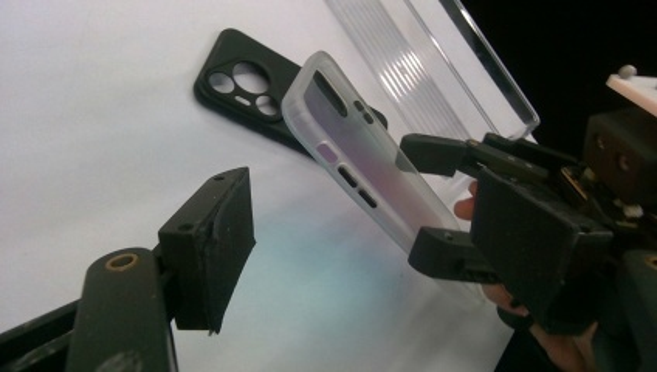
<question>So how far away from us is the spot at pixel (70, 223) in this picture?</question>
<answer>0.172 m</answer>
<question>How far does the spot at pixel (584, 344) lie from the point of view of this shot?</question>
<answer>0.211 m</answer>
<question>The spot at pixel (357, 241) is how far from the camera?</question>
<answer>0.262 m</answer>
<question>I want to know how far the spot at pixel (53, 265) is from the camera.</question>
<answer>0.162 m</answer>
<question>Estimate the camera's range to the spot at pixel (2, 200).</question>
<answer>0.162 m</answer>
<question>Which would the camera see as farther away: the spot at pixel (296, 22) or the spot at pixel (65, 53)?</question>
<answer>The spot at pixel (296, 22)</answer>
